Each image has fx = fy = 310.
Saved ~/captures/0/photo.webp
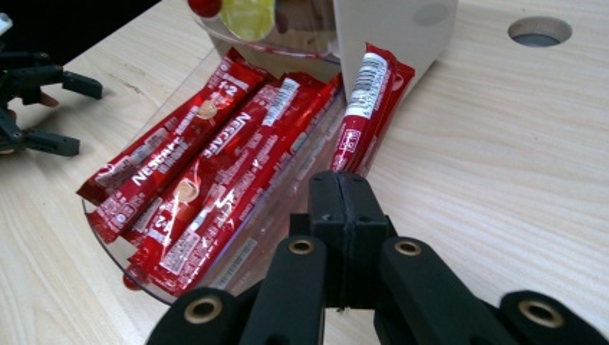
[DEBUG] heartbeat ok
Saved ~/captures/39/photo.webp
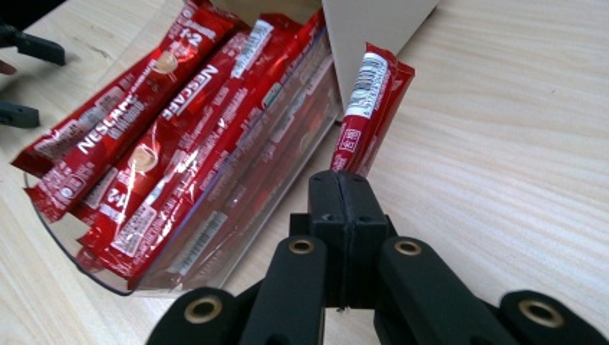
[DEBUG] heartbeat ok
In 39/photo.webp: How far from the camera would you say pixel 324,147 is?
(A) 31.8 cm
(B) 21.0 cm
B
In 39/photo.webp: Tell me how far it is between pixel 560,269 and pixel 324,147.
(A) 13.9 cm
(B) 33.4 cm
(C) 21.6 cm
A
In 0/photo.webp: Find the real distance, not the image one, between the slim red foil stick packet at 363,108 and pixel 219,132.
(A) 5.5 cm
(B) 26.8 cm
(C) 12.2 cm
C
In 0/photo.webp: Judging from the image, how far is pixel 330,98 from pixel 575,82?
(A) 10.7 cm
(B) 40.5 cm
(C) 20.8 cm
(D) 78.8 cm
C
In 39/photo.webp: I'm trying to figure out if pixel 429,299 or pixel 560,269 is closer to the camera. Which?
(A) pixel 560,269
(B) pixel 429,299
B
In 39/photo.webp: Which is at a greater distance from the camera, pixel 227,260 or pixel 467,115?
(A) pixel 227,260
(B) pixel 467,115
B
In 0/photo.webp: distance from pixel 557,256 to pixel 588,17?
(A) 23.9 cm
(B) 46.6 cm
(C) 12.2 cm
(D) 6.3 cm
A
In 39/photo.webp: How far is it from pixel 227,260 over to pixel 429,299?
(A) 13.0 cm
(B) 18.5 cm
A
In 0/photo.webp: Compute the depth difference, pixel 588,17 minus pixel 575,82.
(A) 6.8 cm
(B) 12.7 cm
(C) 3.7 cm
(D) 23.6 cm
C
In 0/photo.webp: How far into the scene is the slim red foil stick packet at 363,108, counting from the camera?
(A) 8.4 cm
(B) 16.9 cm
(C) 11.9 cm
C
